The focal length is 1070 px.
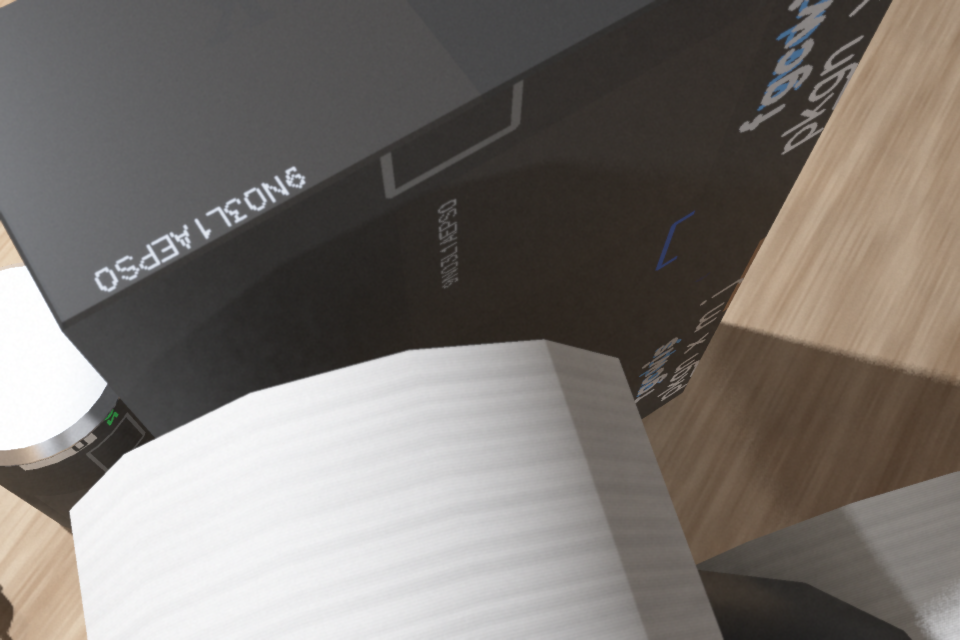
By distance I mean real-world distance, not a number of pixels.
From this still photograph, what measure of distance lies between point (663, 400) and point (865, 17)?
244 millimetres

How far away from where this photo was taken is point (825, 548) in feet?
0.729

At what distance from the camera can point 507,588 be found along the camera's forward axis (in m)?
0.143

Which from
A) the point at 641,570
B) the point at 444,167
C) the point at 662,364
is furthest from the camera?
the point at 662,364

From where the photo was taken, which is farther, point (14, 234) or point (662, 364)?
point (662, 364)

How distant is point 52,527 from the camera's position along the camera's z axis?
442mm

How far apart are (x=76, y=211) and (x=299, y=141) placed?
0.114 feet

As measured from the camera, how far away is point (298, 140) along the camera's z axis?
16.4 cm

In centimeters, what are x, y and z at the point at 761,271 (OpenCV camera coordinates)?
(13.0, -2.2, 49.3)

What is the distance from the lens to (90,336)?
0.157 m

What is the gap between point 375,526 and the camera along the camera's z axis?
0.475 ft

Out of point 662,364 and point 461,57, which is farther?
point 662,364

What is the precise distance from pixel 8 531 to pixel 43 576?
0.083 feet

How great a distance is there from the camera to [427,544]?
0.472 ft

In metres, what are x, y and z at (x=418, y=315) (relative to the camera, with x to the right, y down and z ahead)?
(-0.013, -0.001, 0.223)

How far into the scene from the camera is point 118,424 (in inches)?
14.23

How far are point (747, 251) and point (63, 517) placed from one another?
10.77 inches

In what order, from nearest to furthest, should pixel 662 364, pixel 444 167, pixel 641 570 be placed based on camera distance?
1. pixel 641 570
2. pixel 444 167
3. pixel 662 364

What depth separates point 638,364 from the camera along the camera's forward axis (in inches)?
14.78

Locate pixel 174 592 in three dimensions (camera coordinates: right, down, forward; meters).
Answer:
(-0.043, 0.038, 0.149)

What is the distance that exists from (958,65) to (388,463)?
1.615 ft

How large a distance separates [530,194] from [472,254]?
17 millimetres
